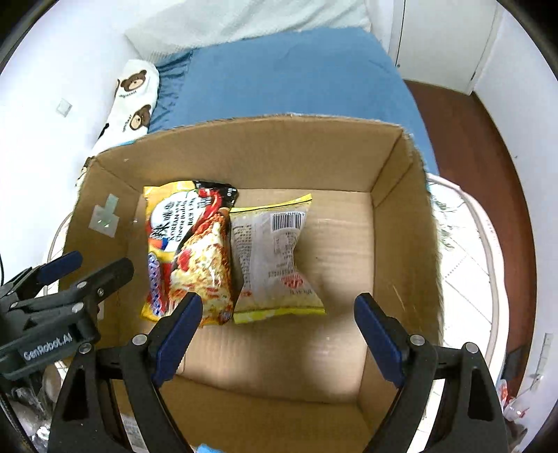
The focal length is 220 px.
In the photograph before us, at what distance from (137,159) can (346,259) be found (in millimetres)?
256

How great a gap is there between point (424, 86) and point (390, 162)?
1776 millimetres

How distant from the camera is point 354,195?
0.230 metres

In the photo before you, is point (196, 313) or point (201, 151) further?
point (201, 151)

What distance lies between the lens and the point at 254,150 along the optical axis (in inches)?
7.31

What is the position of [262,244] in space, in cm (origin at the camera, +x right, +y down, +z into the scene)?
(-1.4, 0.8, 19.5)

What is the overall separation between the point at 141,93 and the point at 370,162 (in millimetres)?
1241

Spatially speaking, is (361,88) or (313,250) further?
(361,88)

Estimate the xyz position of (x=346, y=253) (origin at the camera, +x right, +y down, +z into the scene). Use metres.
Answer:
(0.071, 0.018, 0.216)

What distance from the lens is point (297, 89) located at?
69.3 cm

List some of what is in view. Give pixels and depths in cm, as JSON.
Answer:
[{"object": "open brown cardboard box", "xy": [244, 153], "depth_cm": 19.0}, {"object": "blue sheet", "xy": [286, 77], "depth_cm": 72.0}, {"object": "pale yellow-trimmed translucent snack bag", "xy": [276, 258], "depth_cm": 18.4}]

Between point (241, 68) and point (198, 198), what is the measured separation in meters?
0.939

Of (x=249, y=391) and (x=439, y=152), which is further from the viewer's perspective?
(x=439, y=152)

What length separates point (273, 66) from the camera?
29.55 inches

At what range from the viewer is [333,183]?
0.732 feet

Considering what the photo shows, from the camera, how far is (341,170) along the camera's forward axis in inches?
7.83

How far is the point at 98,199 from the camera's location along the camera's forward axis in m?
0.201

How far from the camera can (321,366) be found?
0.188 m
